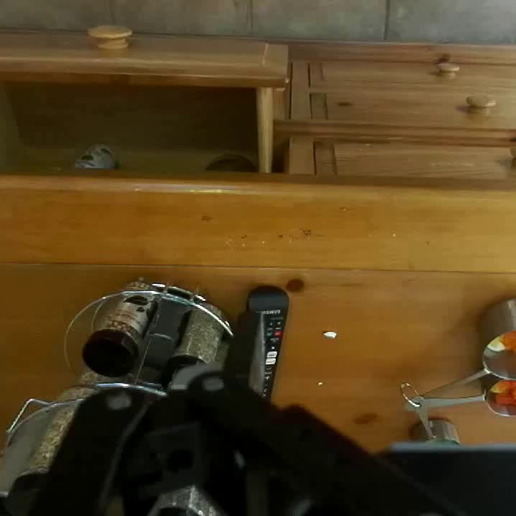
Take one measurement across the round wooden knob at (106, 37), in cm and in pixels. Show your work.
True size ≈ 3.6 cm
Endpoints: (92, 37), (127, 37)
Size in pixels = 127 − 92 = 35 px
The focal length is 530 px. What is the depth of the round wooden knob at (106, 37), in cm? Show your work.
Depth = focal length × true size / size in pixels = 530 × 3.6 / 35 = 54.5 cm
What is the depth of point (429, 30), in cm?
121.6
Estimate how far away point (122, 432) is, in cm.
9.9
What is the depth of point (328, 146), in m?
0.705
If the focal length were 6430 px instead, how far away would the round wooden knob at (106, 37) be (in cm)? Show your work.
Depth = focal length × true size / size in pixels = 6430 × 3.6 / 35 = 661.4 cm
